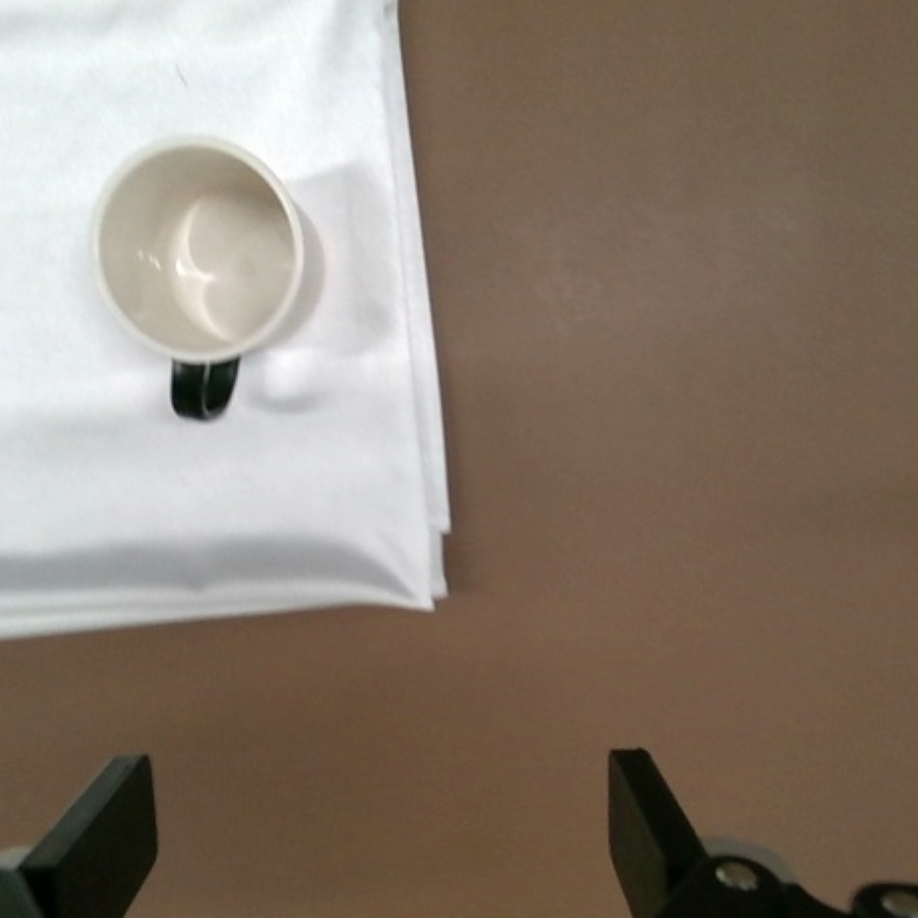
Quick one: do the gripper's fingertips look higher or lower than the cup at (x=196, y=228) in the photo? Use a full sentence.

In the photo, the gripper's fingertips appear lower than the cup at (x=196, y=228).

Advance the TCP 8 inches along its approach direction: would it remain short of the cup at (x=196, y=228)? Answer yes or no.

Yes

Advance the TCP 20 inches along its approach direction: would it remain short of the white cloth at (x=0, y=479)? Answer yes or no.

No

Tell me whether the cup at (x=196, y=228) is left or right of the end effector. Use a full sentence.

The lateral correction needed for the cup at (x=196, y=228) is to the left.

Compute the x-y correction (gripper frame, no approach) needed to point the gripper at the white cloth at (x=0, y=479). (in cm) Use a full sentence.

The sideways and vertical offset from the gripper's axis to the white cloth at (x=0, y=479) is 23.4 centimetres to the left and 2.9 centimetres up.

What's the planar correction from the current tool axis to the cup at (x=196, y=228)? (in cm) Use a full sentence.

To line the gripper up with the cup at (x=196, y=228) in its own frame, it should move 11.5 centimetres to the left and 16.6 centimetres up.

